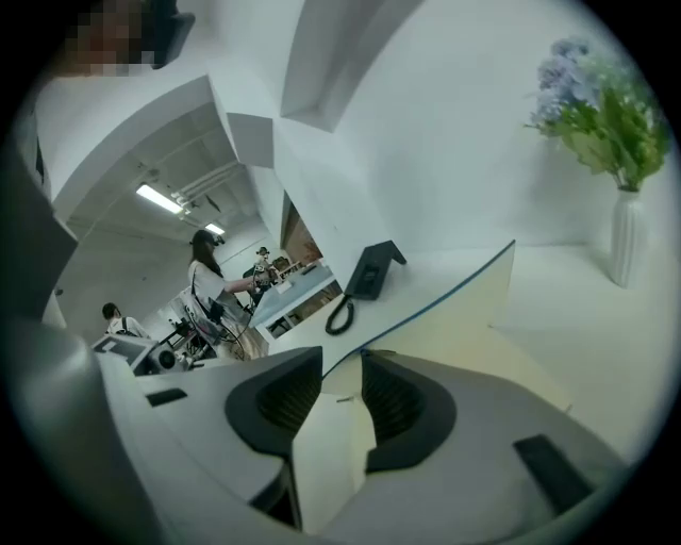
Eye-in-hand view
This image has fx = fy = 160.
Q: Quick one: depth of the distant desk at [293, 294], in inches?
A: 42.5in
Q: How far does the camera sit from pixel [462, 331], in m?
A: 0.196m
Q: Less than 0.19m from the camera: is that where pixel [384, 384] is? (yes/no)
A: yes
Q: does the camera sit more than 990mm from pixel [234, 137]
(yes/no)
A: no
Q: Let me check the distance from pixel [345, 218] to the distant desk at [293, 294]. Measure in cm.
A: 71.7cm
